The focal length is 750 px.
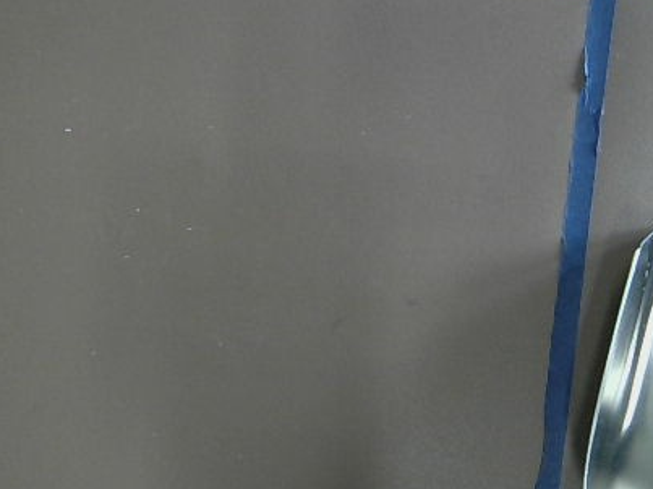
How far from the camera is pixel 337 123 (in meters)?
0.31

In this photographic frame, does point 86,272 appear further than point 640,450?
Yes

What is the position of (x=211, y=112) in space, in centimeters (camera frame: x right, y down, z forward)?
(-4.8, -5.5, 31.3)

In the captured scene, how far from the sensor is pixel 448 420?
1.017 feet

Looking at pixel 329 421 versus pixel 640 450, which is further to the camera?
pixel 329 421

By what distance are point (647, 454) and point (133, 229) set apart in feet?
0.74

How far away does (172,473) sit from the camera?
1.065 ft

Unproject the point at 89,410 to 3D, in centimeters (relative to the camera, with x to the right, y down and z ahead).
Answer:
(-10.1, 7.1, 32.7)

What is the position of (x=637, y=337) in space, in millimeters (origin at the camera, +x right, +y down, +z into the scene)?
(121, 36, 289)

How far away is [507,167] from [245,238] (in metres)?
0.11

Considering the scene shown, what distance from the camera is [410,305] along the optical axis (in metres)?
0.31

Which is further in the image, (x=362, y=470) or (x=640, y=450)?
(x=362, y=470)

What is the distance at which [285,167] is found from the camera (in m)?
0.31

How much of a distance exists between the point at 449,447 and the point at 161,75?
7.71 inches

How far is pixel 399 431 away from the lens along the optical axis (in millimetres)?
313

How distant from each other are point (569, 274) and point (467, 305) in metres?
0.04

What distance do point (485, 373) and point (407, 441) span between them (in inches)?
1.69

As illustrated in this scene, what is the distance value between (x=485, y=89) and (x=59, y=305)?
0.659 ft

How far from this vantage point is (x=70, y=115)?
0.32 meters

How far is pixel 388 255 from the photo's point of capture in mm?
308

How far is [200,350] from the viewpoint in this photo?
0.32 m
